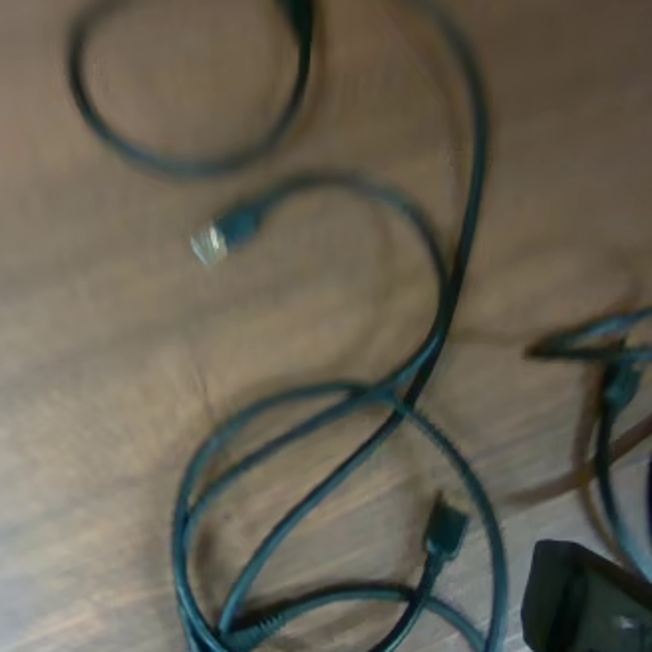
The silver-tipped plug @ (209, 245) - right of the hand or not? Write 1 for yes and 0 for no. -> 0
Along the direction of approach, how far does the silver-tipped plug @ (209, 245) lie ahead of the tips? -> 23 cm.
